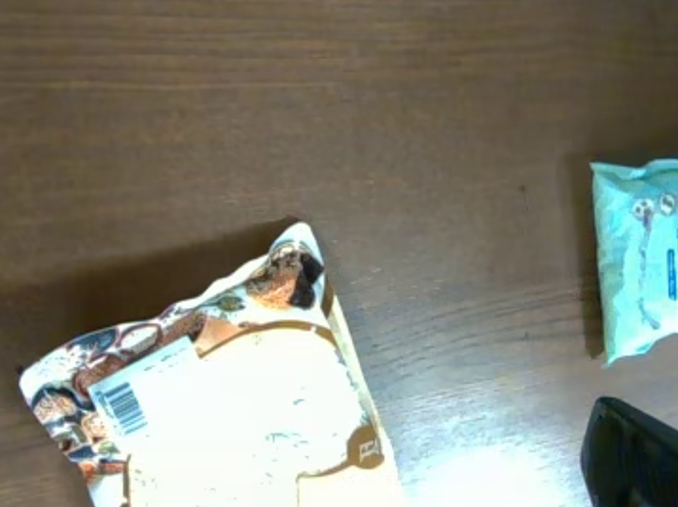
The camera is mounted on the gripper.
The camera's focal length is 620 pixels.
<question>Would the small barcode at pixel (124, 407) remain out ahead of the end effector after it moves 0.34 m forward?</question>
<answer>no</answer>
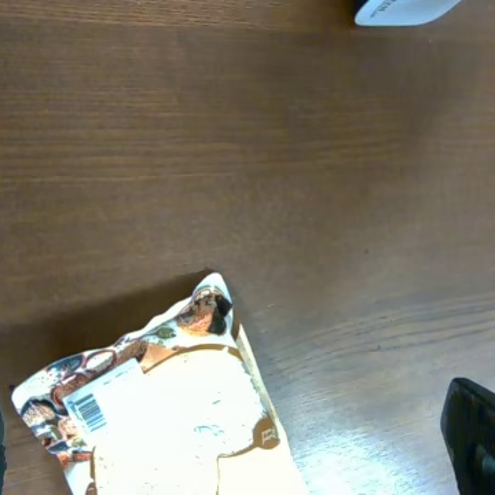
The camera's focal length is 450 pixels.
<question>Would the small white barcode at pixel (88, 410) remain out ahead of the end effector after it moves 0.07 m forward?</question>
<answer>yes</answer>
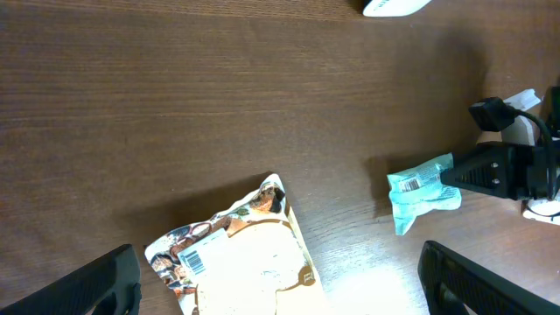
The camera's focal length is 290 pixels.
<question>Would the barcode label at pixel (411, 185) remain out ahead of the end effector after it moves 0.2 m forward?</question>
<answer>yes</answer>
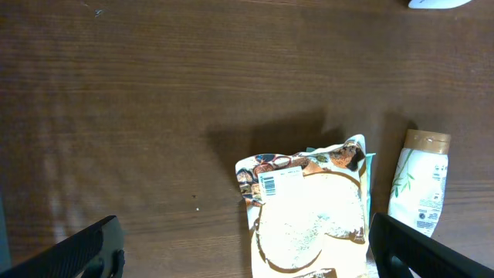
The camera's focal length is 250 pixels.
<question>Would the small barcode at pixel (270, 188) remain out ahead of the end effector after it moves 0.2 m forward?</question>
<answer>no</answer>
